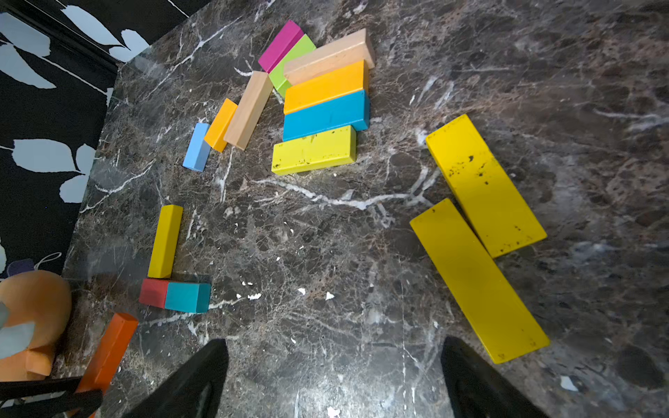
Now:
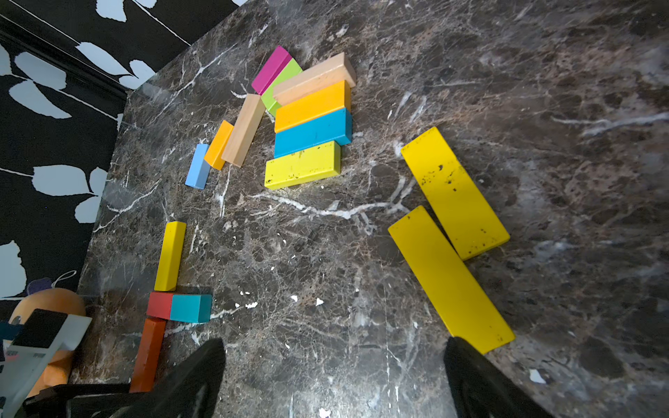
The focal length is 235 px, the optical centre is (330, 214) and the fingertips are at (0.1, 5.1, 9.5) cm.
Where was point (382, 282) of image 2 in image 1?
[400, 278]
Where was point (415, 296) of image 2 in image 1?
[436, 295]
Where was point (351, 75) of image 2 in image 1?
[371, 54]
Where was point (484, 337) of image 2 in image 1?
[515, 340]
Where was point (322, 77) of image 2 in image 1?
[339, 56]
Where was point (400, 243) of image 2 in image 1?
[423, 237]
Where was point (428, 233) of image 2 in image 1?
[455, 228]
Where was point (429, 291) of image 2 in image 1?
[455, 289]
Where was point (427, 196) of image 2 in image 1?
[454, 189]
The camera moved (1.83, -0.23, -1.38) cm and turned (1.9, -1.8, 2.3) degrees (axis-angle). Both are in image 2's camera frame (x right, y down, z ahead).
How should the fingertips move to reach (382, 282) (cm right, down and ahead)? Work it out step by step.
Same point in image 1: (400, 278)
Lens distortion: small
Without the rotation = (400, 278) rotated by (-1.9, 1.8, -2.3) degrees = (412, 284)
Disparity in x = 412 − 382 = 30 px
Pixels from centre = 412 − 330 = 82 px
Depth = (focal length × move right − pixels from centre × move ahead) ÷ disparity = (235 × 1.83 − 82 × (-1.38)) ÷ 30 = (430.05 − (-113.16)) ÷ 30 = 543.21 ÷ 30 = 18.1 cm
Right of the camera ≈ 4.0 cm
Down from the camera ≈ 4.9 cm
From the fingertips = (right, down, depth) − fingertips = (4.0, 4.9, 18.1) − (0.1, 5.1, 9.5) = (3.9, -0.2, 8.6) cm
Between the fingers? no
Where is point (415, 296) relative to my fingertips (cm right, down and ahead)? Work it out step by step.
Same point in image 1: (436, 295)
Lens distortion: small
Without the rotation = (436, 295) rotated by (-1.9, 1.8, -2.3) degrees = (450, 301)
Disparity in x = 450 − 415 = 35 px
Pixels from centre = 450 − 330 = 120 px
Depth = (focal length × move right − pixels from centre × move ahead) ÷ disparity = (235 × 1.83 − 120 × (-1.38)) ÷ 35 = (430.05 − (-165.6)) ÷ 35 = 595.65 ÷ 35 = 17.0 cm
Right of the camera ≈ 6.1 cm
Down from the camera ≈ 5.6 cm
From the fingertips = (right, down, depth) − fingertips = (6.1, 5.6, 17.0) − (0.1, 5.1, 9.5) = (6.0, 0.5, 7.5) cm
Between the fingers? no
